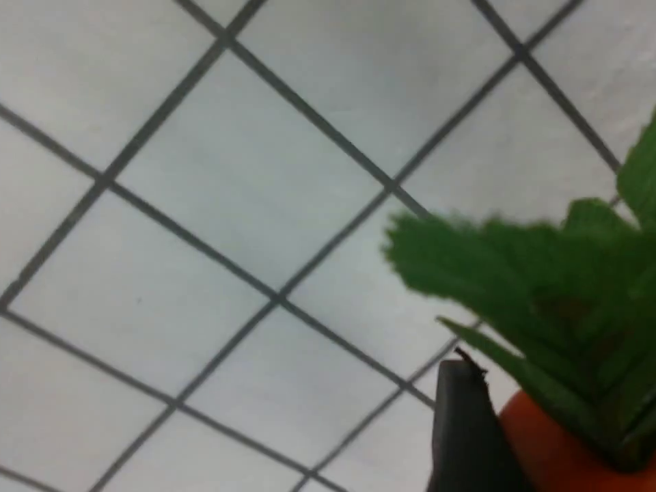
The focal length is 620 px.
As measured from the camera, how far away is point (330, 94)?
0.478 ft

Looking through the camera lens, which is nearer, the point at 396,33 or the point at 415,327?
the point at 396,33

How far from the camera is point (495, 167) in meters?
0.163

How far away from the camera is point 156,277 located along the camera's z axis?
157 millimetres

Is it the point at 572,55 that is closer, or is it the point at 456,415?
the point at 456,415

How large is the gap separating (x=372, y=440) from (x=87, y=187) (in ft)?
0.375

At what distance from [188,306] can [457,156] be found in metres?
0.080

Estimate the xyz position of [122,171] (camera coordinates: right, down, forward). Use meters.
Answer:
(-0.048, -0.017, 0.145)

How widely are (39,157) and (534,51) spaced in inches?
4.66

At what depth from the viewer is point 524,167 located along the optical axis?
16.4 centimetres

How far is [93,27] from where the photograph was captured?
0.129 metres

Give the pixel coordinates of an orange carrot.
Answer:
(621,458)

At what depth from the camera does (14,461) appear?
0.176 m

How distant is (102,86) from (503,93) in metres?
0.094

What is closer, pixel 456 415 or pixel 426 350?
pixel 456 415

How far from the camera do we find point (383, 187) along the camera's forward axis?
159mm

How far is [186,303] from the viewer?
16.2cm

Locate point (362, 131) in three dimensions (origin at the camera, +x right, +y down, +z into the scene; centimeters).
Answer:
(0.8, -2.8, 15.1)
